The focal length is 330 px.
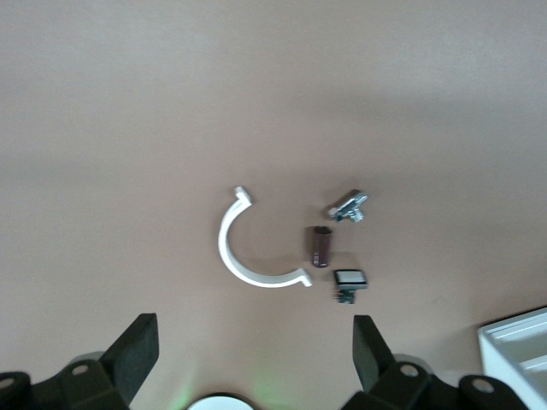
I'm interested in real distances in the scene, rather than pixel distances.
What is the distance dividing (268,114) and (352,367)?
51.3cm

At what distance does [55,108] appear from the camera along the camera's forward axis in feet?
1.442

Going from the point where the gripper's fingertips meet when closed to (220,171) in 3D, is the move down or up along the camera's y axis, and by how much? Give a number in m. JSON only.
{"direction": "up", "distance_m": 0.117}

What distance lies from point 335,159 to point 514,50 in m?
0.275

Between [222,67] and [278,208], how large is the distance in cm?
21.4

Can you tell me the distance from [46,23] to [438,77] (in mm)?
506

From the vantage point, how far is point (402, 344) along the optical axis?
2.082ft

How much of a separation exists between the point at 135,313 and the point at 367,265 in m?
0.410

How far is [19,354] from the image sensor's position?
59.6 centimetres

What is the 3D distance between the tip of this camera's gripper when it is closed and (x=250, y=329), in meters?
0.466

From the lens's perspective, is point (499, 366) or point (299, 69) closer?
point (299, 69)

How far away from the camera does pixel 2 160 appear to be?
0.462 m

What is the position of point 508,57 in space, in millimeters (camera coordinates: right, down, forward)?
(314, -204, 443)

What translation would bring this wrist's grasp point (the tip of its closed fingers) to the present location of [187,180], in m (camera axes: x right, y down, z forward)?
(-0.120, -0.104, 0.323)

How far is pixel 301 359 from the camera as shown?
0.636m

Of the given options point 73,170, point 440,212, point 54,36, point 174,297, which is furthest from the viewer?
point 174,297

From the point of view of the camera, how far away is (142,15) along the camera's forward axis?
1.323 feet

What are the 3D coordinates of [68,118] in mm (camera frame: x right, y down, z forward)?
(-281, -123, 446)

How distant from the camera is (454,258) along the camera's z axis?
1.852ft

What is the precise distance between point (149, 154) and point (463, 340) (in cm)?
66.1

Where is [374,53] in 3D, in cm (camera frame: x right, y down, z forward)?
(13.0, -20.5, 43.3)

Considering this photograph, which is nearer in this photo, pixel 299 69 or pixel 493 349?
pixel 299 69

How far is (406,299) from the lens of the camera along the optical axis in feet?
1.945

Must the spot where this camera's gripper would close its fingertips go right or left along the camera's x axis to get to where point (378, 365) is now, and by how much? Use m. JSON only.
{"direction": "right", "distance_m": 0.046}

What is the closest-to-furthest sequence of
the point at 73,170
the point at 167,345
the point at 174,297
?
the point at 73,170 < the point at 174,297 < the point at 167,345

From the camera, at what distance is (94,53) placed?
1.368 feet
